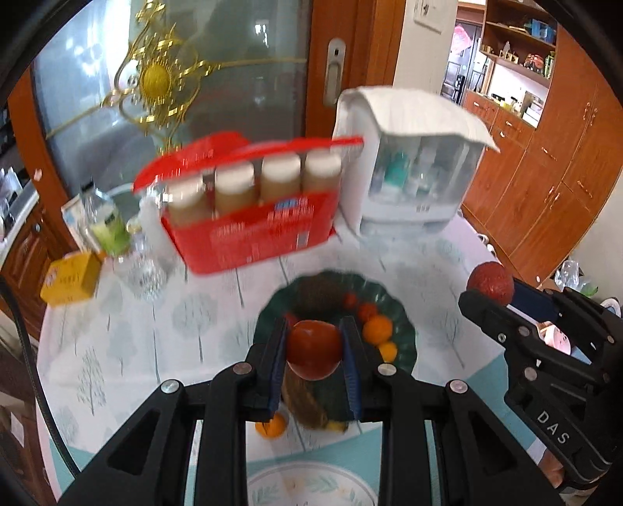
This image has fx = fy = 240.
**what is distance of the avocado located at (319, 291) to the camera**
34.1 centimeters

**what is distance of the brown banana located at (305, 404) to the camera**
24.6 centimeters

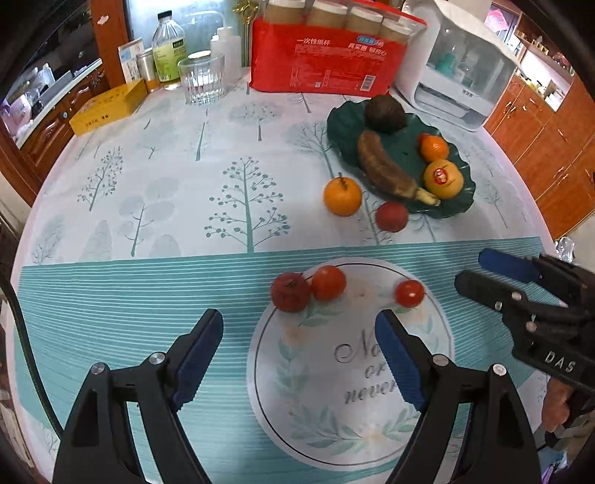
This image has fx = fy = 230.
**what is distance of the dark red fruit located at (290, 291) to the camera**
17.1 centimeters

**what is distance of the green plate located at (344, 119) to the camera**
29.4 centimeters

